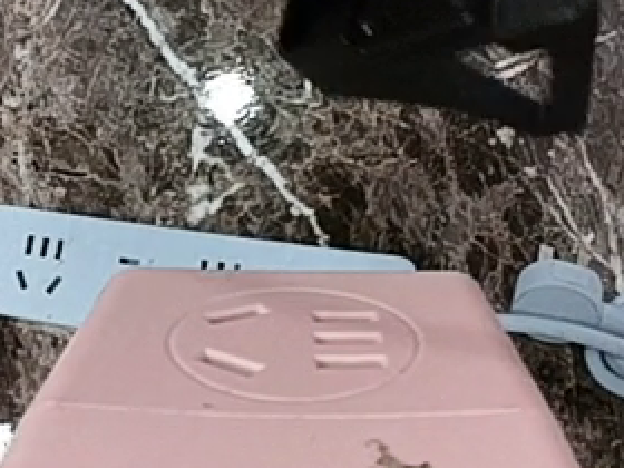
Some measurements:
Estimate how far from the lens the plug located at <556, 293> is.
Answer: 0.285 meters or so.
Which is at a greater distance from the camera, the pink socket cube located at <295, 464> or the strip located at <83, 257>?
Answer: The strip is more distant.
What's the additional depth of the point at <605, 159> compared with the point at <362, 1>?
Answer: 0.180 meters farther.
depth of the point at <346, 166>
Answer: 0.328 meters from the camera.
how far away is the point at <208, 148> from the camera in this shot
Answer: Maybe 0.328 meters.
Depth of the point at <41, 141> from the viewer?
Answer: Roughly 0.326 meters from the viewpoint.
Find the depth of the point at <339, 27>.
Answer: The camera is 0.155 meters from the point at <339, 27>.
